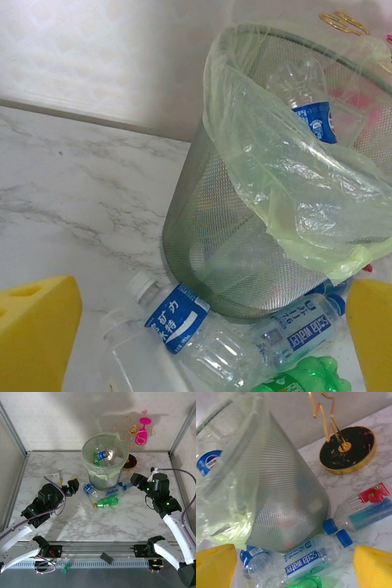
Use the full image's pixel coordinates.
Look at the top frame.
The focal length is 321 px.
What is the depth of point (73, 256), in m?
0.394
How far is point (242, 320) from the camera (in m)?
0.392
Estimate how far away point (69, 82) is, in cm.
53.4
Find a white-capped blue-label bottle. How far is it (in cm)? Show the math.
Pixel: (180, 317)
Endpoints: (174, 353), (210, 312)
Apparent size = √((210 − 174)² + (353 − 312)²) = 55 px
Real size ≈ 5.5 cm
Distance = focal length × real size / apparent size = 321 × 5.5 / 55 = 32.1 cm
